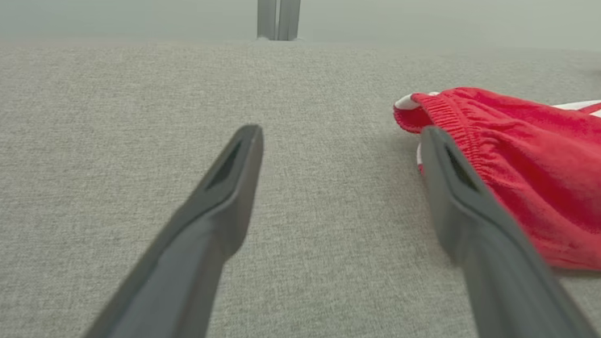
### Judging by depth only, is pixel (299, 22) nearer to the viewer than pixel (578, 131)? Return a boolean.
false

### What's the as-the-crow-flies distance from pixel (238, 290) to pixel (152, 195) (m)? Number only.
0.078

### How far does pixel (439, 106) lie from the point of view of this shot (m)? Number only.
0.244

### how far away is pixel (439, 106) from pixel (38, 195)
I need it in m. Number only.
0.240

### I want to know how far pixel (453, 288) is from the camera. I need it in m. Number only.
0.206

